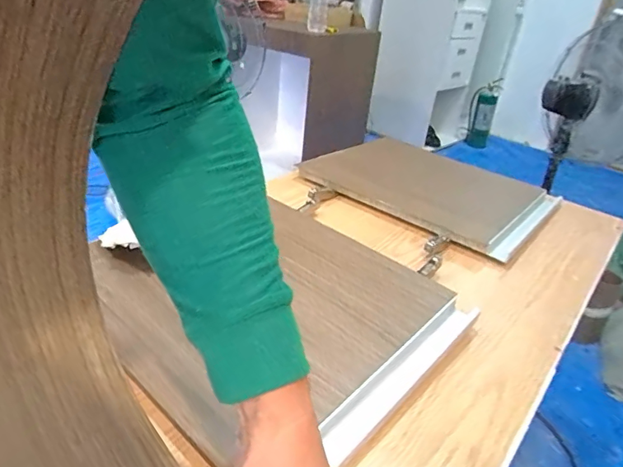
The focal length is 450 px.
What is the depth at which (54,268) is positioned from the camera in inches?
12.42

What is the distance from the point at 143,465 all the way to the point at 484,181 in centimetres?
92.1

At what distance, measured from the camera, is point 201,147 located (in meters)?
0.284

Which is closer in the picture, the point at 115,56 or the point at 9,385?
the point at 115,56

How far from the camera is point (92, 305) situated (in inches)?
13.29

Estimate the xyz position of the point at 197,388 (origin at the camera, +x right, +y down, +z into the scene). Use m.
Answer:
(-0.110, 0.151, 0.437)

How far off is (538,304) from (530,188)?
1.348 feet

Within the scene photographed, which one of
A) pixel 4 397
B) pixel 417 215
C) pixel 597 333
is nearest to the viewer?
pixel 4 397

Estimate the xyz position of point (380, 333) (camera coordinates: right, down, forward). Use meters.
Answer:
(0.081, 0.117, 0.524)

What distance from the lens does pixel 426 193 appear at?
0.892 m

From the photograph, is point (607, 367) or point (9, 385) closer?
point (9, 385)

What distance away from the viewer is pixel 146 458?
0.323 metres

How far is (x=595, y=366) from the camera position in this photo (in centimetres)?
145.1

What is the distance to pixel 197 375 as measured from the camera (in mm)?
447

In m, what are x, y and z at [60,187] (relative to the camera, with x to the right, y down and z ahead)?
(-0.165, -0.030, 0.295)

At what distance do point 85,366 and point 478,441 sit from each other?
1.201 ft

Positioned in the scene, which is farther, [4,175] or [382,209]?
[382,209]

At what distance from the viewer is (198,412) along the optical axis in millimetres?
416

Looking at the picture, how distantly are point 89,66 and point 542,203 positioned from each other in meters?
0.907

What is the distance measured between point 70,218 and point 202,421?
21.7cm

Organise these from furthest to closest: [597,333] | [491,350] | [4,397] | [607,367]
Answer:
1. [597,333]
2. [607,367]
3. [491,350]
4. [4,397]

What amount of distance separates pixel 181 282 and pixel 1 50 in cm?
15.6

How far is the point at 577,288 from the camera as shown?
706mm
